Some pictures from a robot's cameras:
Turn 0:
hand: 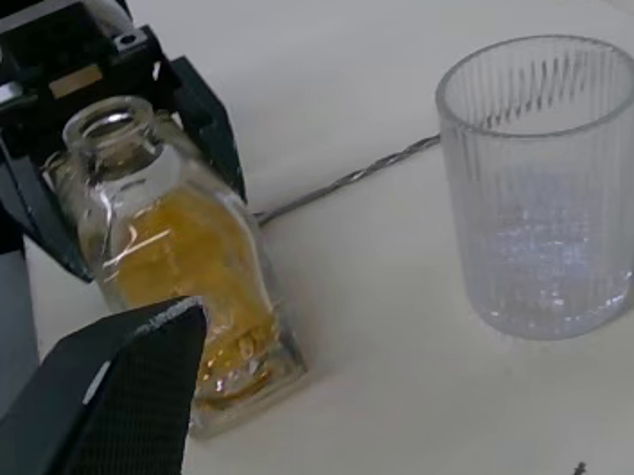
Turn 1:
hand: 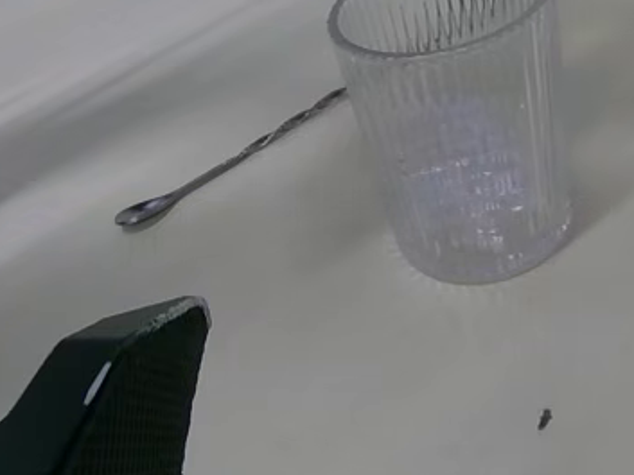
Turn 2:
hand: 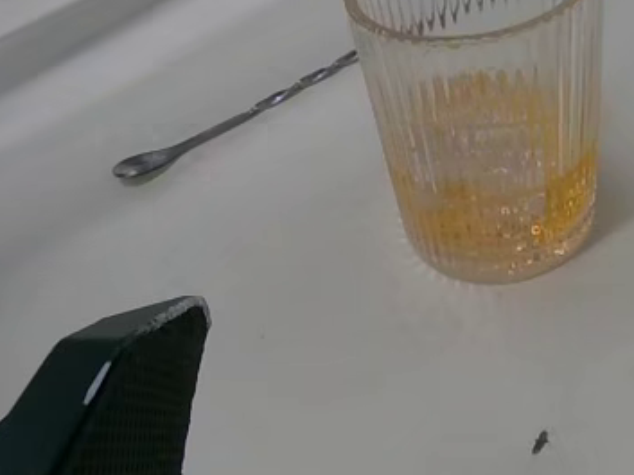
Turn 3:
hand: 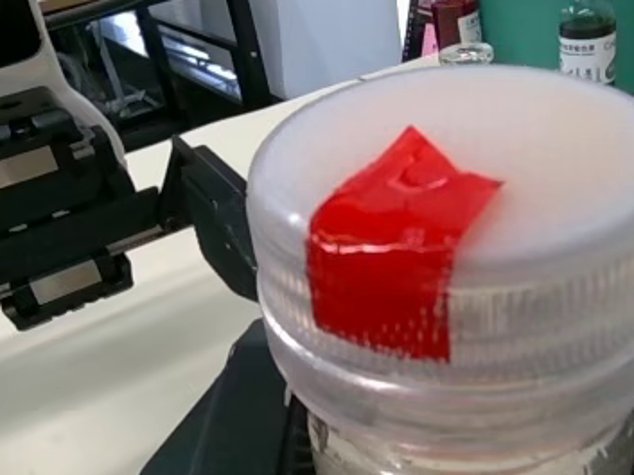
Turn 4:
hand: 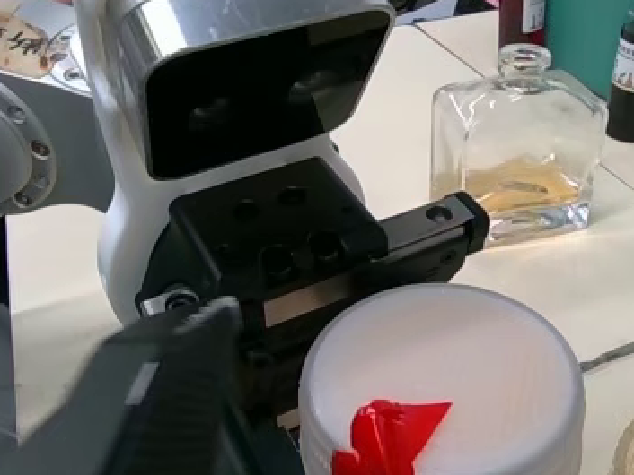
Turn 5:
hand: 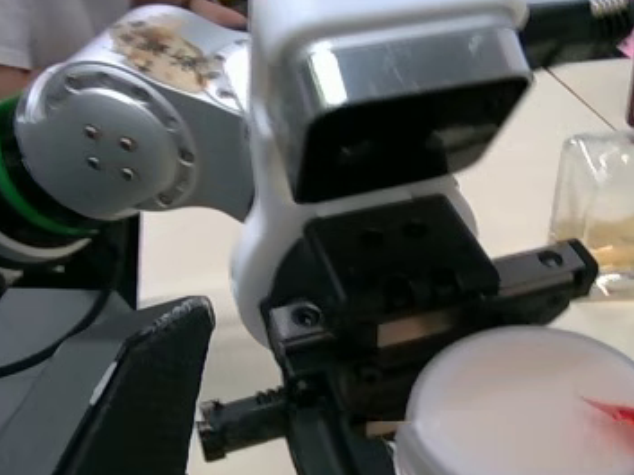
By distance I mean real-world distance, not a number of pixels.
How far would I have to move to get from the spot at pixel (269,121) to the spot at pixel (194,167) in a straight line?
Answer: Around 11.5 centimetres.
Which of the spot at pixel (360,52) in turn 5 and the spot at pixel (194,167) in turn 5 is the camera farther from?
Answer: The spot at pixel (194,167) in turn 5.
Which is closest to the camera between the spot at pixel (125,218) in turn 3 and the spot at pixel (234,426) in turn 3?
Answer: The spot at pixel (234,426) in turn 3.
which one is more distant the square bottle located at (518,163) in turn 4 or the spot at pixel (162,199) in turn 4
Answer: The square bottle located at (518,163) in turn 4.
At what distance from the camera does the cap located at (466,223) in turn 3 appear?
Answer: Around 5.4 centimetres.
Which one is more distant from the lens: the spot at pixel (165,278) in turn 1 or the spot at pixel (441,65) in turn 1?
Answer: The spot at pixel (165,278) in turn 1.
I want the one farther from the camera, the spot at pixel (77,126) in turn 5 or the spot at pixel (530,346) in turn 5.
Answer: The spot at pixel (77,126) in turn 5.
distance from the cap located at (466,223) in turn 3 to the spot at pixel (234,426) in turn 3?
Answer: Around 2.8 centimetres.
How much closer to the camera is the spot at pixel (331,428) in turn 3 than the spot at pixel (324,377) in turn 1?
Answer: 17.1 centimetres.
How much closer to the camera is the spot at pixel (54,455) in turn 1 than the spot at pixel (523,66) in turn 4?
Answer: 32.1 centimetres.
